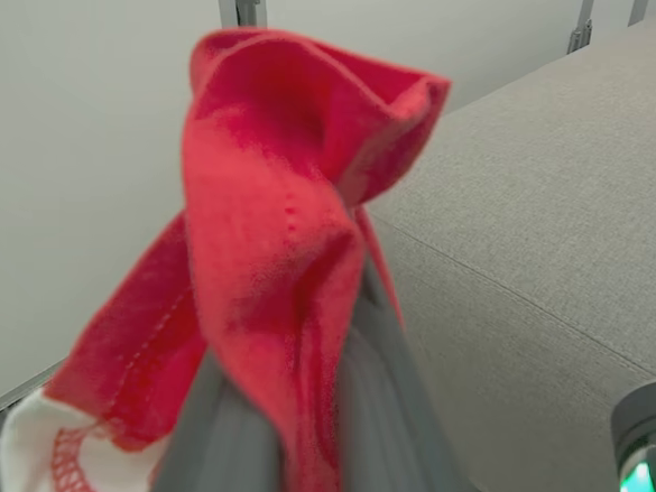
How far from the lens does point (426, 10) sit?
964mm

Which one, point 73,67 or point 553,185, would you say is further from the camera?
point 73,67

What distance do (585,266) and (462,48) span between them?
78.3 centimetres

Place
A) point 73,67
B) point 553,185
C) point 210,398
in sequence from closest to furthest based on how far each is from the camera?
point 210,398, point 553,185, point 73,67

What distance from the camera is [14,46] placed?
1.729 ft

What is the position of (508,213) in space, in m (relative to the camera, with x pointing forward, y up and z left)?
(0.505, 0.031, -0.167)

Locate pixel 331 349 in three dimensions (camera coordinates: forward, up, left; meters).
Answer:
(0.075, -0.014, -0.001)

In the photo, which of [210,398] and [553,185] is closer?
[210,398]

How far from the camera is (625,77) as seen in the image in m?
0.716

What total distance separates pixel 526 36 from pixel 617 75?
0.606 metres

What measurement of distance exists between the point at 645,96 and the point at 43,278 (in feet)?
2.550

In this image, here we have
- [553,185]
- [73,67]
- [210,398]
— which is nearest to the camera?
[210,398]

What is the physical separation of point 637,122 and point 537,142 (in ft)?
0.406

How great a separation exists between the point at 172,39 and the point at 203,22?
48mm

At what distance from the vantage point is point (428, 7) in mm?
965

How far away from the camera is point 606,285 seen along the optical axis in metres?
0.434

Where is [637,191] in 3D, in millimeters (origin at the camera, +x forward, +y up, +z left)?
(508, 52, -290)

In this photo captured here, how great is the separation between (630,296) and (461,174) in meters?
0.201

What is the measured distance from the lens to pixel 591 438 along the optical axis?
42.1cm

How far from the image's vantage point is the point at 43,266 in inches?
26.19

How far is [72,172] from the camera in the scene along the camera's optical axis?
2.085ft

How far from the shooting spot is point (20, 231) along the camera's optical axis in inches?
24.57
